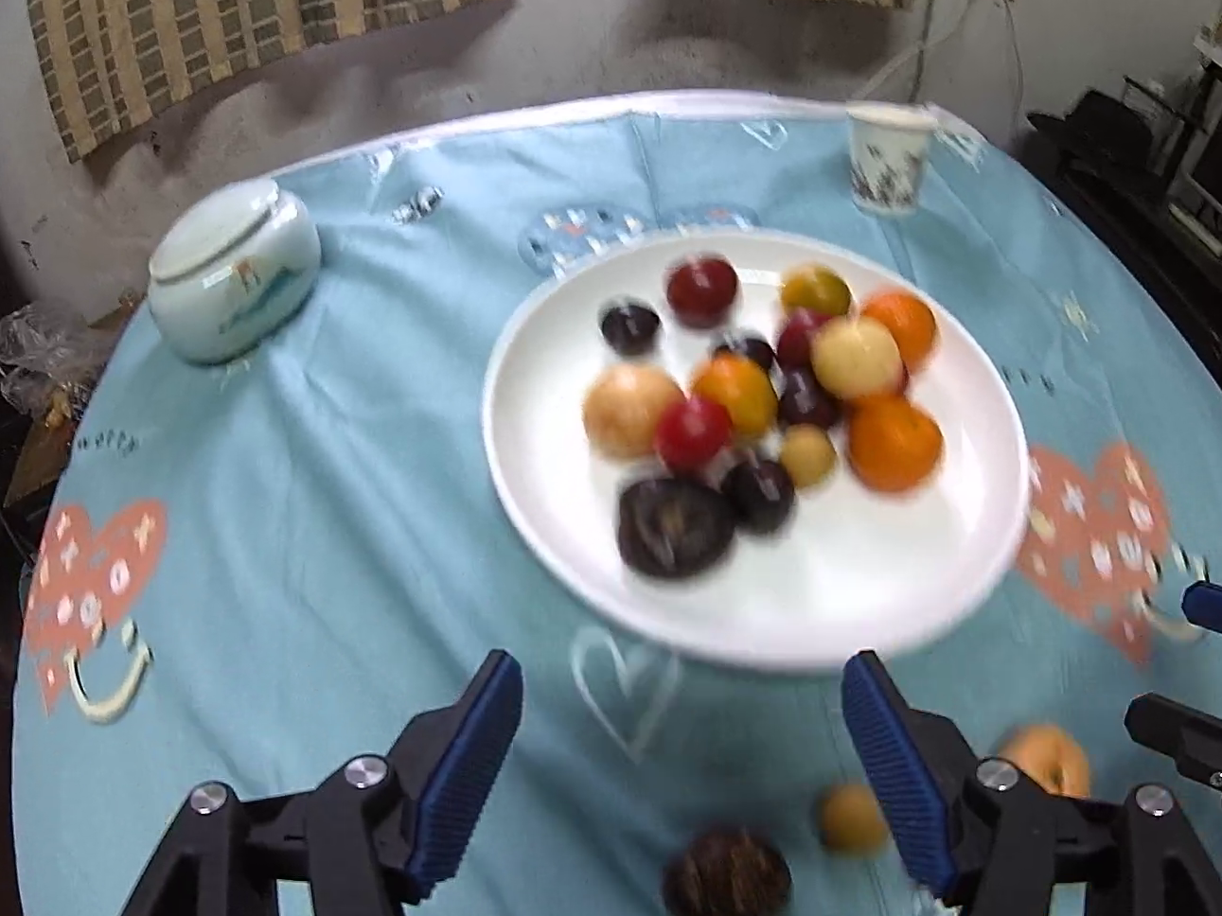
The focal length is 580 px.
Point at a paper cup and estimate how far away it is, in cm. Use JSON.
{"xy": [887, 134], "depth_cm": 34.1}
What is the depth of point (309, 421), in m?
0.262
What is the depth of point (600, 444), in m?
0.246
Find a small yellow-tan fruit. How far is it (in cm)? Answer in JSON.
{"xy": [850, 822], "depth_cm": 17.2}
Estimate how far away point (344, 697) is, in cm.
20.0
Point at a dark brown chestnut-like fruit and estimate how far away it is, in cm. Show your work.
Position in the image: (677, 527)
Edges: (618, 527), (734, 532)
Apparent size = √((734 - 618)² + (532 - 527)²) = 116 px
Real size ≈ 4.4 cm
Depth = focal length × real size / apparent size = 580 × 4.4 / 116 = 22.0 cm
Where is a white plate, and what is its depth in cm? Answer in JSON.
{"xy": [866, 570], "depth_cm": 23.8}
